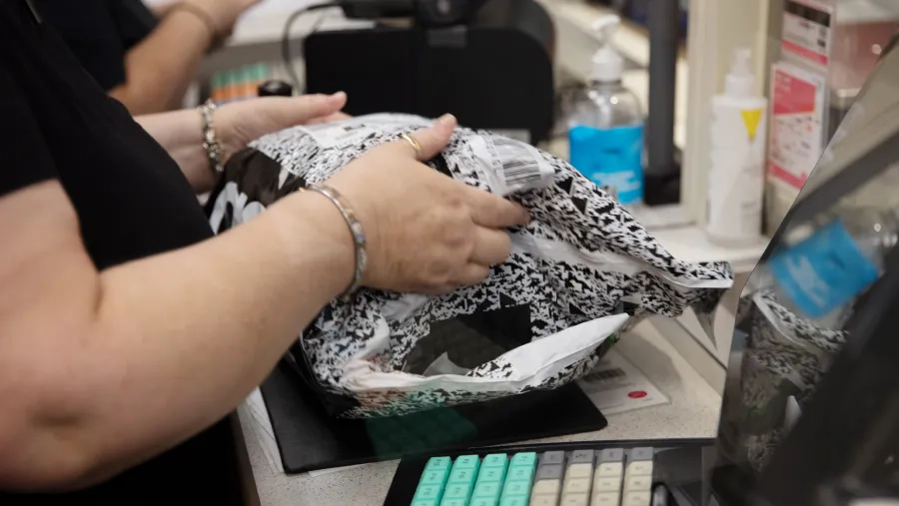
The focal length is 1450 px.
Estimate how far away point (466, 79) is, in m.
1.56
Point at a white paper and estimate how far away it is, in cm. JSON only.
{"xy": [619, 386], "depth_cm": 116.5}
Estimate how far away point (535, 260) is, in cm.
111.1
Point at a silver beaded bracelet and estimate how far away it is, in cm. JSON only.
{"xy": [353, 232], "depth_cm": 99.1}
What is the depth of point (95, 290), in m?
0.87
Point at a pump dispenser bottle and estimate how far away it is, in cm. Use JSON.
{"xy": [736, 159], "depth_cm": 125.0}
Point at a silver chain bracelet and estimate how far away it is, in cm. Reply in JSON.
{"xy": [211, 138], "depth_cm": 134.7}
